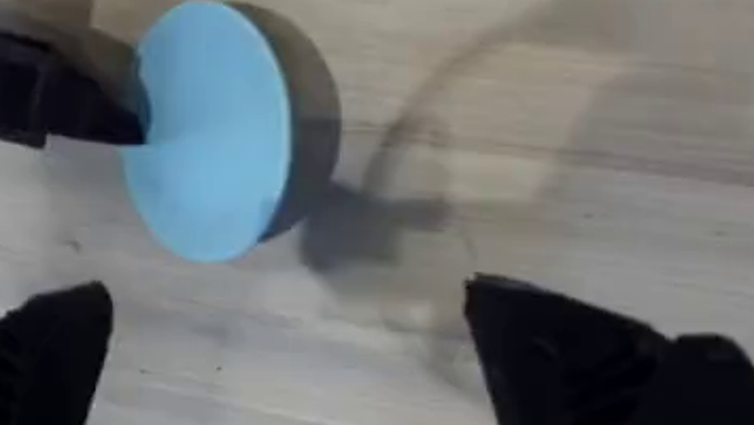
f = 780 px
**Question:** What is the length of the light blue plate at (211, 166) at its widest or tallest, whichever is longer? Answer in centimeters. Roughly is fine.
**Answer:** roughly 11 cm

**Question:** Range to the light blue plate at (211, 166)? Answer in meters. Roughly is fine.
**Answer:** roughly 0.35 m

